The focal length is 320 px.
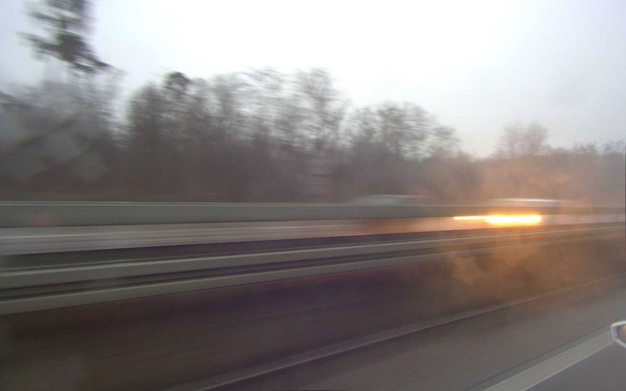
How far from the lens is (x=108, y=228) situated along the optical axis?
3.01 metres

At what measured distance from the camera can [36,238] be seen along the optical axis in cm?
275

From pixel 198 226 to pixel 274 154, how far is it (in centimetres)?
3811

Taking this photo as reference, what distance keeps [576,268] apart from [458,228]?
2129mm

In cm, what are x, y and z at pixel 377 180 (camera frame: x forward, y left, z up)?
(3916, -756, 205)

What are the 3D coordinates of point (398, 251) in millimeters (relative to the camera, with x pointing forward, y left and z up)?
(4477, -1156, -722)

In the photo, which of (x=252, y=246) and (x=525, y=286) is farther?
(x=525, y=286)

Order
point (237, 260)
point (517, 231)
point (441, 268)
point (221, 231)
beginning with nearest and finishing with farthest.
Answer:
point (237, 260) → point (221, 231) → point (441, 268) → point (517, 231)

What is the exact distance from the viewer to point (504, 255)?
647cm

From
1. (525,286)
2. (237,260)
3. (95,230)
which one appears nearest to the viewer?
(95,230)

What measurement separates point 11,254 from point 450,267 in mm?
6099

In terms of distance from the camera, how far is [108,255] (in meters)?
3.41

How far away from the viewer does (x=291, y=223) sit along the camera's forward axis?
409cm

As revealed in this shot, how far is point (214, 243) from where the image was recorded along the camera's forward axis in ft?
12.1

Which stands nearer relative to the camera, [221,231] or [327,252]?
[221,231]

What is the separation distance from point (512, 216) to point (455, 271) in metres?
9.12

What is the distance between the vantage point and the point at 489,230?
6.72 metres

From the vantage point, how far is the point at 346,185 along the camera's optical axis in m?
37.3

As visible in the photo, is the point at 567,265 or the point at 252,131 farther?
the point at 252,131

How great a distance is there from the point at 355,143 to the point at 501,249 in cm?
4834

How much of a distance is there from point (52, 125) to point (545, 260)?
46418mm

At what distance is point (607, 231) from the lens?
27.0 ft

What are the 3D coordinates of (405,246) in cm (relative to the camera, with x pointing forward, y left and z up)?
(455, -128, -67)
